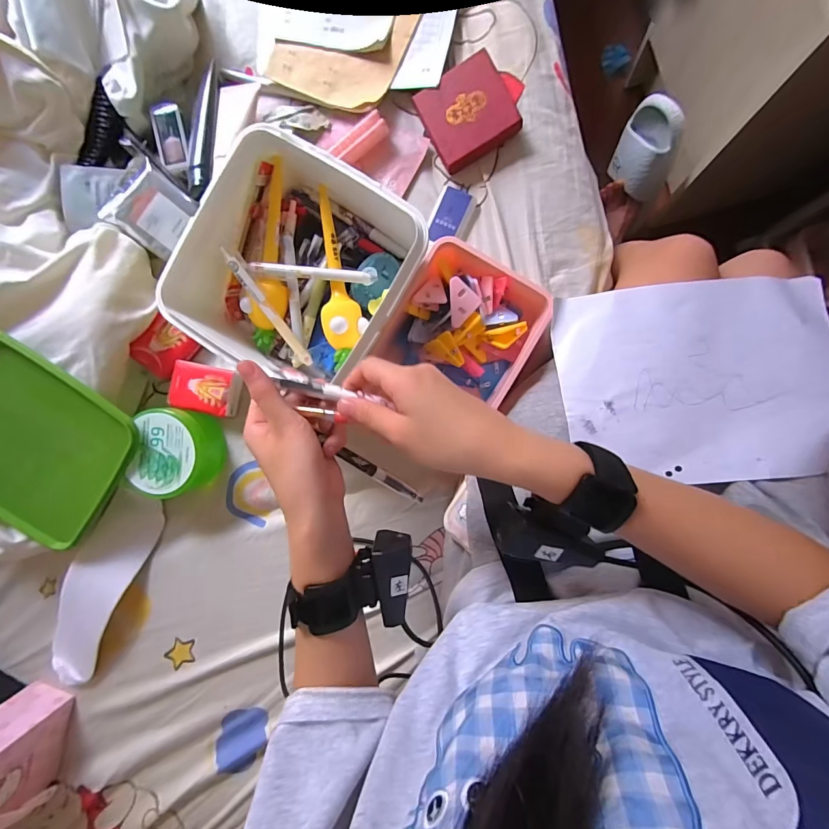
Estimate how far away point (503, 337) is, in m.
0.430
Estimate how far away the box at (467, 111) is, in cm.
44.0
